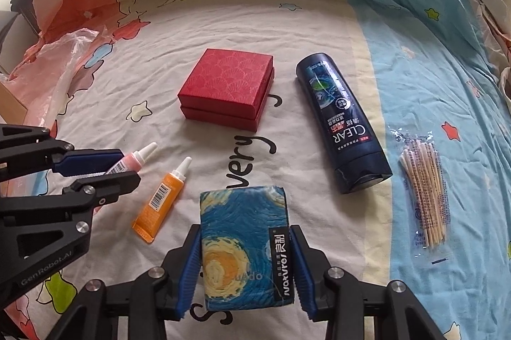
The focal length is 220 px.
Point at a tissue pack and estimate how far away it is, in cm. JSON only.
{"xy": [244, 252], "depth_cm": 9.8}
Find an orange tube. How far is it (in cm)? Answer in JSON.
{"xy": [162, 199], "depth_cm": 16.1}
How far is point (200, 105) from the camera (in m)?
0.175
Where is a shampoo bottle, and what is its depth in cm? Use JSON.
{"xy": [342, 120], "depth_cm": 15.6}
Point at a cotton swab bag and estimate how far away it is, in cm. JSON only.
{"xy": [424, 195], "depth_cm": 14.7}
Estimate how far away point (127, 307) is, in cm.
6.1
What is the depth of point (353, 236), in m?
0.149
